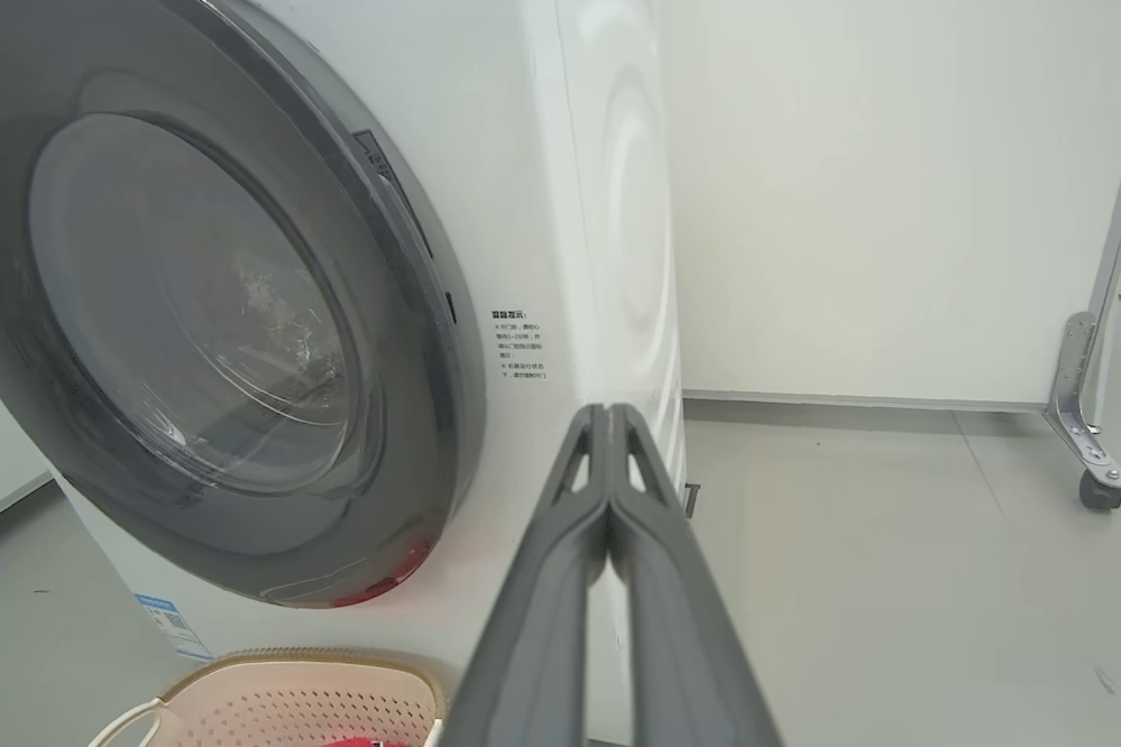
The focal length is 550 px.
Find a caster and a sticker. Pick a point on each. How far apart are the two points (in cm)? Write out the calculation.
Caster: at (1102, 498), depth ≈ 67.5 cm
Sticker: at (513, 328), depth ≈ 31.6 cm
Gap across the image ≈ 71.8 cm
Depth gap = 67.5 - 31.6 = 35.9 cm
Total distance = √(gap across the image² + depth gap²) = √(71.8² + 35.9²) = 80.3 cm
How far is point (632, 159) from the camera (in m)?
0.442
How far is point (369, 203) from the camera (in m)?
0.263
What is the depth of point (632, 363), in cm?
44.2
